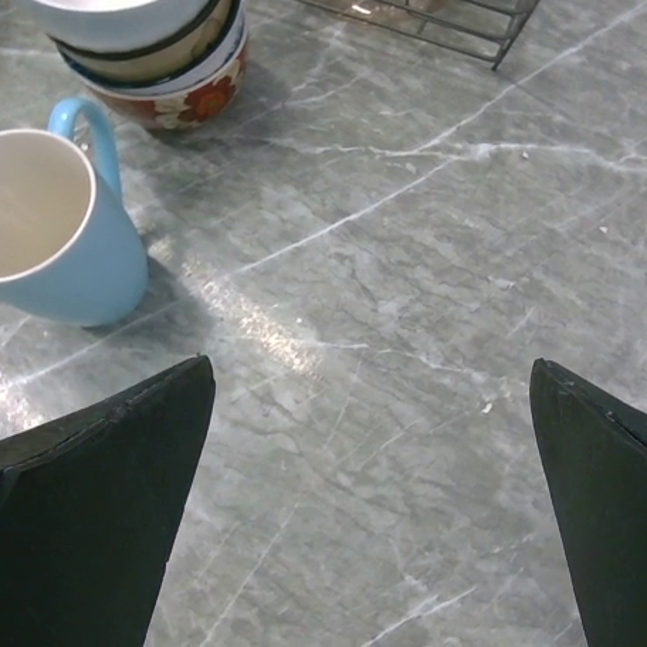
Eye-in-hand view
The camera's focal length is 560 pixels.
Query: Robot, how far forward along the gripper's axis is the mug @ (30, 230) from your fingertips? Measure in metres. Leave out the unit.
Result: 0.152
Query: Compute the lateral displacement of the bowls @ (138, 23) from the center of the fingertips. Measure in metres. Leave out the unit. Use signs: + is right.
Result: -0.123
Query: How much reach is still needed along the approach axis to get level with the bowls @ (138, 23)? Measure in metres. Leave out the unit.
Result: 0.207
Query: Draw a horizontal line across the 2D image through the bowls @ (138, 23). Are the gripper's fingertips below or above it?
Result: below
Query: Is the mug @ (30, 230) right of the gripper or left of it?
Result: left
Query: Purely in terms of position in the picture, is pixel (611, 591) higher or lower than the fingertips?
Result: lower
